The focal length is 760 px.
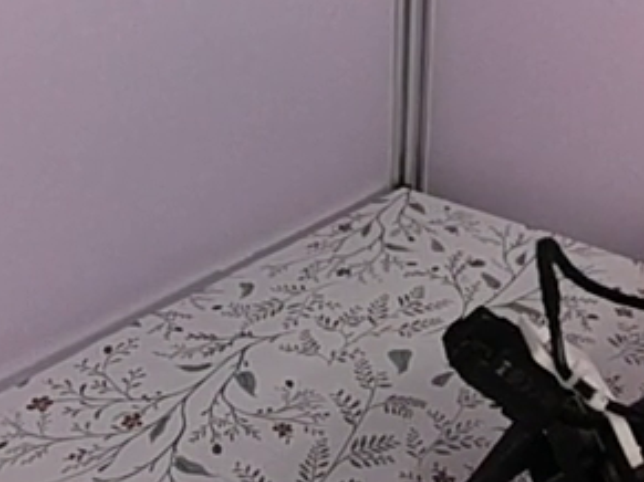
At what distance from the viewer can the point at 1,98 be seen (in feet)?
1.664

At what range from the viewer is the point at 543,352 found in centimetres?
28.9

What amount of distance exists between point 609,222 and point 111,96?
1.717 feet

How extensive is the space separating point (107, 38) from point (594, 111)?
485 mm

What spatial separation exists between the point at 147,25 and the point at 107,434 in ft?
1.047

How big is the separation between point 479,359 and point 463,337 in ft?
0.040

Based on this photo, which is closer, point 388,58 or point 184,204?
point 184,204

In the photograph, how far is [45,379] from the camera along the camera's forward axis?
550 mm

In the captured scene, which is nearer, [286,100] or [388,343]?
[388,343]

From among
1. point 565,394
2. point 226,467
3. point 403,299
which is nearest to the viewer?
point 565,394

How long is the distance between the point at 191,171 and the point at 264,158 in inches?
3.69

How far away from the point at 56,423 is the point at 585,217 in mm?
577

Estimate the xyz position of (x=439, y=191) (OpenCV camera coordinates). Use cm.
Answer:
(14.4, -6.1, 91.6)

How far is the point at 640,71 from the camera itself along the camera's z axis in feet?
2.267

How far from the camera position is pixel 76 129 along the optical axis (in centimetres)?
56.4

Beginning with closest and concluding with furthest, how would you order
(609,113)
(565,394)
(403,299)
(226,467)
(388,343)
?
1. (565,394)
2. (226,467)
3. (388,343)
4. (403,299)
5. (609,113)

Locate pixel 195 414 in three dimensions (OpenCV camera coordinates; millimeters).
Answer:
(-89, 122, 517)

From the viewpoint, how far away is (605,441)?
292 millimetres

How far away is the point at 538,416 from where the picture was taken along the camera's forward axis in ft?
0.946

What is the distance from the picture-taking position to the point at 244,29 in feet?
2.187

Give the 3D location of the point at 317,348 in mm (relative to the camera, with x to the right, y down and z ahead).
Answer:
(-4, 84, 585)

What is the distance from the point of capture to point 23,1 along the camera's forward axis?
49.6 centimetres

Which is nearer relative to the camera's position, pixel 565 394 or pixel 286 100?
pixel 565 394
